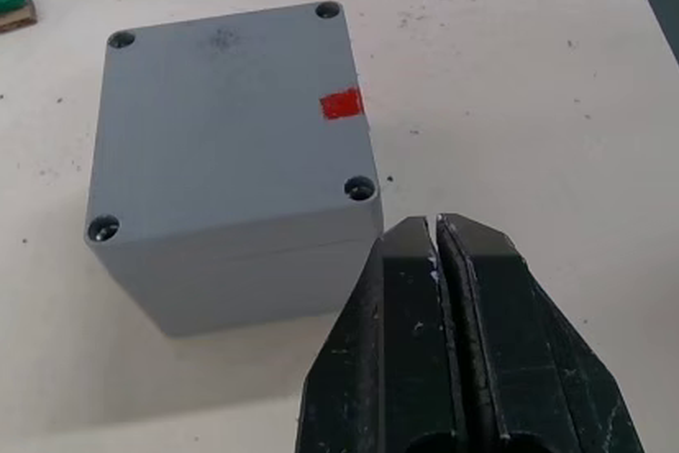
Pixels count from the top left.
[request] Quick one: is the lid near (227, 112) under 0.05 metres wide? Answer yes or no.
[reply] no
